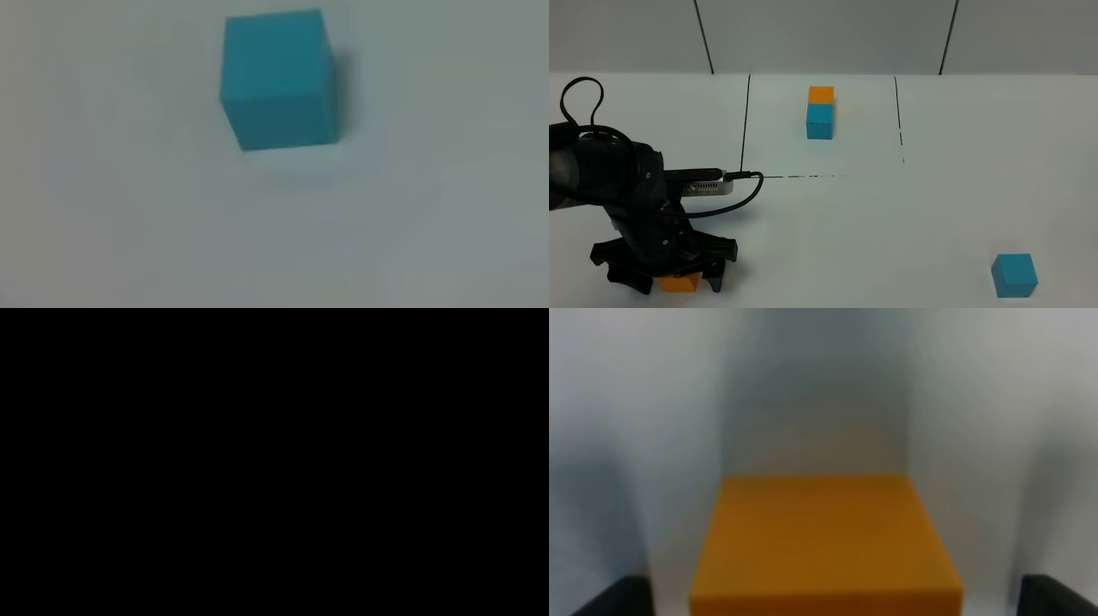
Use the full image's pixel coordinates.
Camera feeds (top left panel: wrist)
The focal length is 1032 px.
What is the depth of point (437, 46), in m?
0.439
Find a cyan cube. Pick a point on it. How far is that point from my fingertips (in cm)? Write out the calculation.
Where the fingertips would meet: at (357, 288), depth: about 12.0 cm
Cyan cube: at (279, 77), depth: about 39.2 cm
Ahead = object depth - fingertip depth = 39.2 - 12.0 = 27.2 cm
Right of the fingertips: about -2.4 cm
Down from the fingertips: about -1.2 cm
Total distance = sqrt(ahead^2 + right^2 + down^2) = sqrt(27.2^2 + (-2.4)^2 + (-1.2)^2) = 27.3 cm
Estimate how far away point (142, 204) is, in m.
0.405
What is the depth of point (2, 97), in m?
0.445
